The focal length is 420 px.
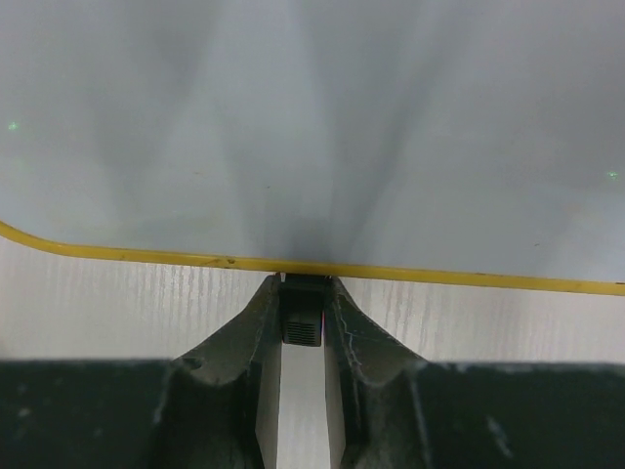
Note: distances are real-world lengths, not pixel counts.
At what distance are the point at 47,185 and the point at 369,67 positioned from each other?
0.083 metres

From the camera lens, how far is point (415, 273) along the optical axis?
0.126m

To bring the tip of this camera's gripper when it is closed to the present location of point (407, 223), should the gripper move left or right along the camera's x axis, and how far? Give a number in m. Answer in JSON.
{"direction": "right", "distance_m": 0.027}

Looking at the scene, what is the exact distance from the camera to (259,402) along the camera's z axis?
61 millimetres

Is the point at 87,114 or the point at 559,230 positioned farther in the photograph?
the point at 559,230

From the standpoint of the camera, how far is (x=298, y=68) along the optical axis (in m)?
0.073

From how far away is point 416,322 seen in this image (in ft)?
0.520

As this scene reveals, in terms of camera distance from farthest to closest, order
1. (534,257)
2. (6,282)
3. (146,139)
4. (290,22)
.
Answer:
(6,282) → (534,257) → (146,139) → (290,22)

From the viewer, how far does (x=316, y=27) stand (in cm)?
6.7

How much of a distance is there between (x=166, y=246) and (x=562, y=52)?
0.105 metres

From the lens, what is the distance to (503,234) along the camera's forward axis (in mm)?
109

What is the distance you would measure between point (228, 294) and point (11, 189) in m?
0.077

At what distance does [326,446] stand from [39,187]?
0.129m

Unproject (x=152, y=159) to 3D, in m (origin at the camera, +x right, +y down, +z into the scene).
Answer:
(-0.035, -0.017, 0.093)

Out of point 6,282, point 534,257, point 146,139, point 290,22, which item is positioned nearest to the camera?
point 290,22

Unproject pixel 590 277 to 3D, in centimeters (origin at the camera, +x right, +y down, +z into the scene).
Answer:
(8.1, 1.2, 12.3)

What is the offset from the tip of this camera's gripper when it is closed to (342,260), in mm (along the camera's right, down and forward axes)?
(12, -10, -27)

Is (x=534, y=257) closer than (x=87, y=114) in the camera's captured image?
No

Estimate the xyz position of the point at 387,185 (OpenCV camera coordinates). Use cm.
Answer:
(1.7, -1.1, 9.6)

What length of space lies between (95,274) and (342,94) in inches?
4.94

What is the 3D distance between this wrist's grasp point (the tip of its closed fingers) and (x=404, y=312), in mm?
41

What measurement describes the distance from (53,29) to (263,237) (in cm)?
6.5

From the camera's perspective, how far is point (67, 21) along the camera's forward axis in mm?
68

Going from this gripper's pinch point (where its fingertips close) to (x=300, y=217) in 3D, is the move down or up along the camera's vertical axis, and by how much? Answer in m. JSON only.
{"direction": "up", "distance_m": 0.022}

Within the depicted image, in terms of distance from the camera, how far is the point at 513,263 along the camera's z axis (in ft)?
0.392

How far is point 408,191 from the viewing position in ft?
0.319

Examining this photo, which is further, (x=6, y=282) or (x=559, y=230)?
(x=6, y=282)
